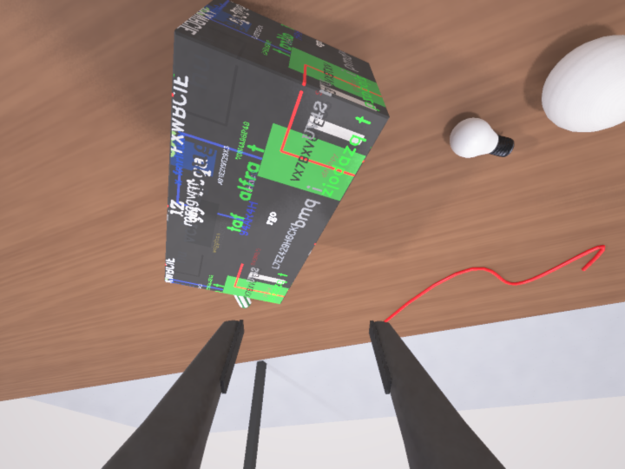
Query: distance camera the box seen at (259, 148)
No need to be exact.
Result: 13 centimetres
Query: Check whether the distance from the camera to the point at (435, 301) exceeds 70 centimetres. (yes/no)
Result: No
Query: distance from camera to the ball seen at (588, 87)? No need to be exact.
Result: 14 centimetres
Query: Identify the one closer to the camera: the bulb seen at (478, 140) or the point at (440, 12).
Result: The point at (440, 12)
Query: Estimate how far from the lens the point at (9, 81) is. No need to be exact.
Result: 17 centimetres
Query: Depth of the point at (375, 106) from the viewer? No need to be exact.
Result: 12 centimetres
